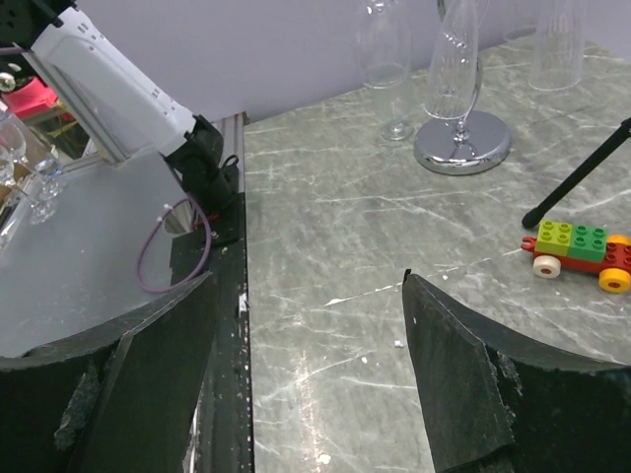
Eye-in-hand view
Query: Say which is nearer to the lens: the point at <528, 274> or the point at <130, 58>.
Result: the point at <528, 274>
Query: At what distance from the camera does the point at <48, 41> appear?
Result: 44.3 cm
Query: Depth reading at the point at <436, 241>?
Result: 51.1 cm
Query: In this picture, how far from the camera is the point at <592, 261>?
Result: 40.8 cm
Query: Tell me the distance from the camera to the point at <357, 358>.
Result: 43.3 cm
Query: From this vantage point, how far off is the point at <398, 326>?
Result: 44.5 cm
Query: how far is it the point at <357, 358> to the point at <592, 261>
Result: 27.2 cm
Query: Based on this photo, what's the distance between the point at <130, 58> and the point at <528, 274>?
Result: 79.6 cm
